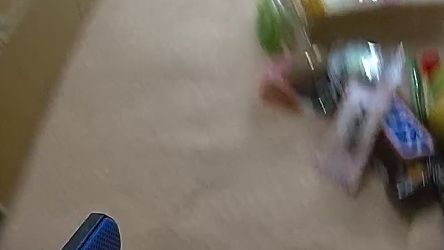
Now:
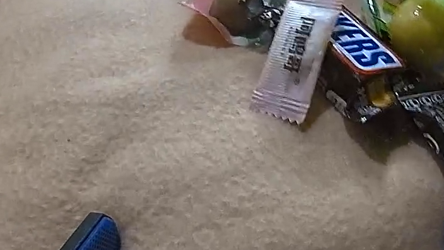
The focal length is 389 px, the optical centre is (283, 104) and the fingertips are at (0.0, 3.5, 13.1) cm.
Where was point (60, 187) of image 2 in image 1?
[160, 221]
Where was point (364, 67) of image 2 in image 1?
[405, 155]
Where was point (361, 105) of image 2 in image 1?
[399, 180]
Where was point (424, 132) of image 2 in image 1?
out of view
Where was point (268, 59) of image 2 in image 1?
[332, 135]
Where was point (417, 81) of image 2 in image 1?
out of view
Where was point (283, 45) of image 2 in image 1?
[344, 128]
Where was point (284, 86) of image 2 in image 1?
[343, 161]
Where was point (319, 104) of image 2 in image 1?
[368, 177]
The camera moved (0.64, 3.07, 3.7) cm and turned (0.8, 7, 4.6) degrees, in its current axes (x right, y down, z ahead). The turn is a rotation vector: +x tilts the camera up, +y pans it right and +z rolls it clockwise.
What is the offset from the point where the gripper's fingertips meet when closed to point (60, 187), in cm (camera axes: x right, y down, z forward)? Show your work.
Same point in image 1: (160, 221)
Lens distortion: significant, but it mostly cancels in the depth
With the camera's turn undone = (160, 221) rotated by (-0.8, -7, -4.6) degrees = (115, 245)
Shift in y = 245 - 187 = 58 px
Pixels from centre = 245 - 104 = 141 px
Depth = (focal length · move down - pixels from centre · move ahead) / shift = (389 · 3.07 - 141 · 3.7) / 58 = (1194.23 - 521.7) / 58 = 672.53 / 58 = 11.6 cm
Right of the camera ≈ -7.7 cm
Down from the camera ≈ 2.8 cm
Offset = (right, down, depth) - fingertips = (-7.7, 2.8, 11.6) - (0.0, 3.5, 13.1) = (-7.7, -0.7, -1.5) cm
Between the fingers? no
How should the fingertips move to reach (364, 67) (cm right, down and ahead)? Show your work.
Same point in image 1: (405, 155)
Lens distortion: small
With the camera's turn undone = (405, 155) rotated by (-0.8, -7, -4.6) degrees = (358, 151)
Shift in y = 151 - 67 = 84 px
Pixels from centre = 151 - 104 = 47 px
Depth = (focal length · move down - pixels from centre · move ahead) / shift = (389 · 3.07 - 47 · 3.7) / 84 = (1194.23 - 173.9) / 84 = 1020.33 / 84 = 12.1 cm
Right of the camera = (x - centre x) · depth / focal length = (364 - 283) · 12.1 / 389 = 2.5 cm
Down from the camera = (y - centre y) · depth / focal length = (67 - 104) · 12.1 / 389 = -1.2 cm
Offset = (right, down, depth) - fingertips = (2.5, -1.2, 12.1) - (0.0, 3.5, 13.1) = (2.5, -4.7, -1.0) cm
Between the fingers? no
